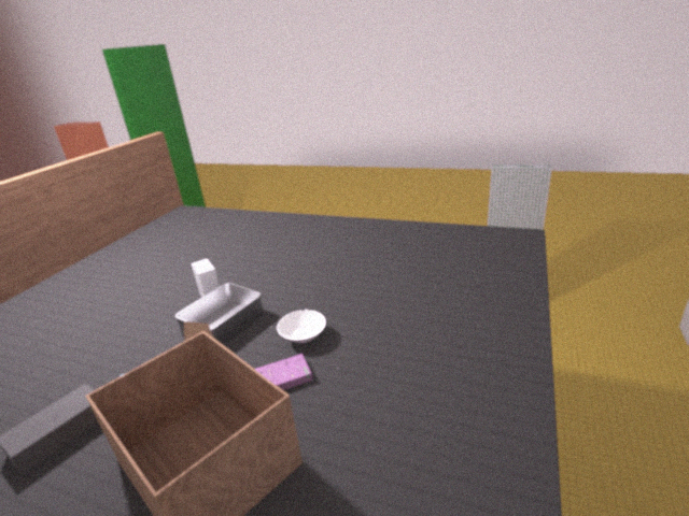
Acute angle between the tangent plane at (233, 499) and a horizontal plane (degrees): 90
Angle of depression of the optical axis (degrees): 28
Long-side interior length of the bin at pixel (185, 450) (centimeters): 19.7
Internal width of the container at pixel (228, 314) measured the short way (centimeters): 10.1
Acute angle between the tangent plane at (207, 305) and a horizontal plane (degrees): 90
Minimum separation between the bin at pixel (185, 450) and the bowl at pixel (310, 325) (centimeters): 13.2
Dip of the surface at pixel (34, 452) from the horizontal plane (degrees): 90
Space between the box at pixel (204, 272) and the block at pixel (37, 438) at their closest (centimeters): 28.2
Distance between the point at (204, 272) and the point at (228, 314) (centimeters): 10.3
